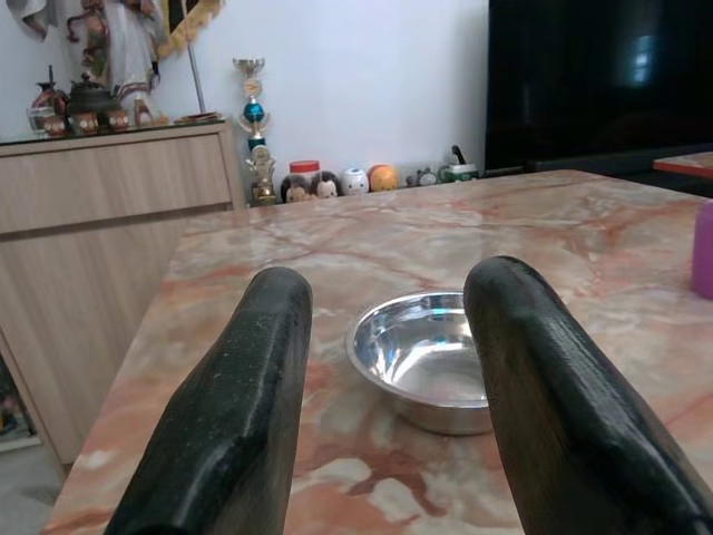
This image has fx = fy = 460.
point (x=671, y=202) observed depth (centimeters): 74.1
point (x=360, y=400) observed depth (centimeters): 32.5
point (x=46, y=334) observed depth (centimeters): 100.2
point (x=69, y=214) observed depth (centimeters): 91.9
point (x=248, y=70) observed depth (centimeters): 137.8
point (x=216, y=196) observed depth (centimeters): 97.6
